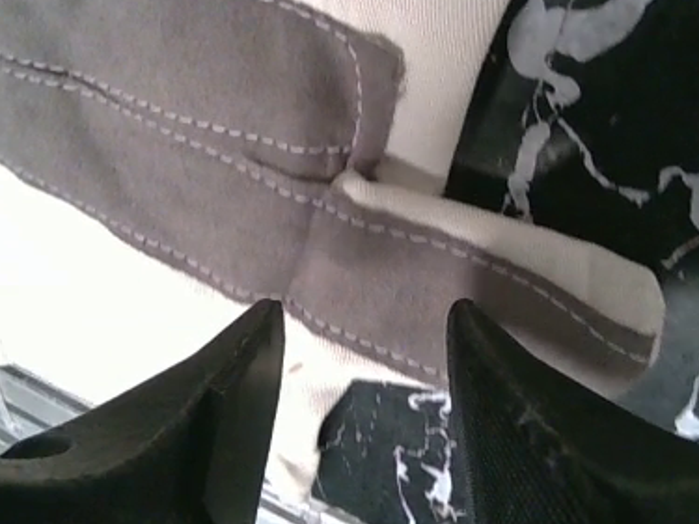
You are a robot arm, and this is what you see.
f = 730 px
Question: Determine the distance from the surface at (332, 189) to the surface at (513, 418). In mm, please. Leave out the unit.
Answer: 80

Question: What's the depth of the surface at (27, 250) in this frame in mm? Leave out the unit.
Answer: 226

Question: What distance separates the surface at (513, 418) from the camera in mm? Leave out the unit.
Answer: 87

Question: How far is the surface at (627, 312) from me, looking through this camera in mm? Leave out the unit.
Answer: 134

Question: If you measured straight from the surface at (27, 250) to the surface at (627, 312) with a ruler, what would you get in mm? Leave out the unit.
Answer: 176

